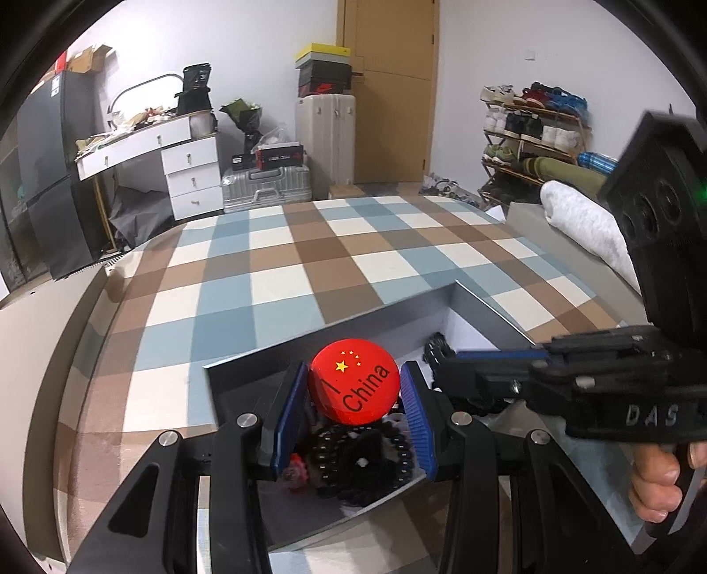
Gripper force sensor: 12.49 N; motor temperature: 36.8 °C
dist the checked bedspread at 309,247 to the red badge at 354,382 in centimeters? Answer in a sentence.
Between the checked bedspread at 309,247 and the red badge at 354,382, the distance is 27.6 cm.
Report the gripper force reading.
12.49 N
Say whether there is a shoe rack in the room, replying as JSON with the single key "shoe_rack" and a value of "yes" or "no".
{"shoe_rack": "yes"}
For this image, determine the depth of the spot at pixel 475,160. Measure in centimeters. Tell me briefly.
The spot at pixel 475,160 sits 170.7 cm from the camera.
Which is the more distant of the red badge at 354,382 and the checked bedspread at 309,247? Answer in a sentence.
For the red badge at 354,382 versus the checked bedspread at 309,247, the deeper object is the checked bedspread.
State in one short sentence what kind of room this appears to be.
It appears to be a bedroom, with a bed, drawers and suitcases.
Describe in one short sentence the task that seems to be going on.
A gripper is holding a round red badge over an open box, either picking it up or putting it in.
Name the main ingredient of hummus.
Chickpeas
